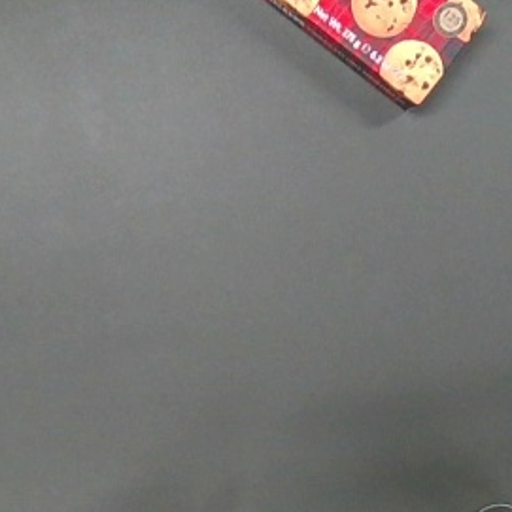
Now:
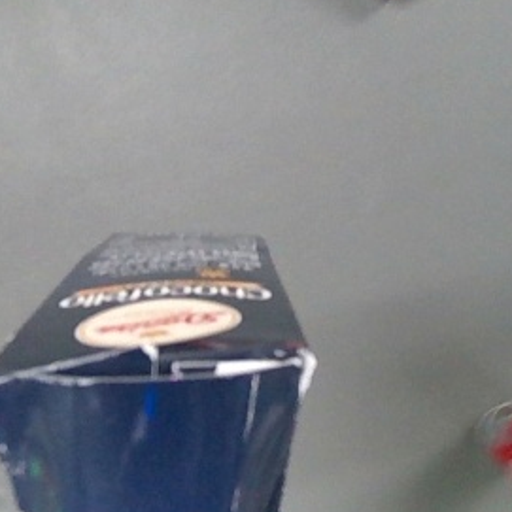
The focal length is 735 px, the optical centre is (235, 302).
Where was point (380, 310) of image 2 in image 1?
[377, 405]
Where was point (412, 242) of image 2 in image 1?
[413, 341]
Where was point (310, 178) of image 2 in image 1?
[319, 271]
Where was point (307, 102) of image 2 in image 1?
[320, 198]
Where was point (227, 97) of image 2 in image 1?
[244, 187]
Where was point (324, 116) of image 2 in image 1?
[336, 212]
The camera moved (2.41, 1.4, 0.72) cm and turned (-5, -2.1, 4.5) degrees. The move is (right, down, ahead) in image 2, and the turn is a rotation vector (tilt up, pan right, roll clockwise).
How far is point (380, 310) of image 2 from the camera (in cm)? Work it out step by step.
Match in image 1: (377, 405)
Lens distortion: small
Without the rotation = (377, 405) rotated by (5, 2.1, -4.5) degrees = (409, 328)
Disparity in x = 409 - 380 = 29 px
Pixels from centre = 409 - 235 = 174 px
Depth = (focal length * move right - pixels from centre * move ahead) / disparity = (735 * 2.41 - 174 * 0.72) / 29 = (1771.35 - 125.28) / 29 = 1646.07 / 29 = 56.8 cm
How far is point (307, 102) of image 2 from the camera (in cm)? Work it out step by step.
Match in image 1: (320, 198)
Lens distortion: small
Without the rotation = (320, 198) rotated by (5, 2.1, -4.5) degrees = (338, 123)
Disparity in x = 338 - 307 = 31 px
Pixels from centre = 338 - 235 = 103 px
Depth = (focal length * move right - pixels from centre * move ahead) / disparity = (735 * 2.41 - 103 * 0.72) / 31 = (1771.35 - 74.16) / 31 = 1697.19 / 31 = 54.7 cm
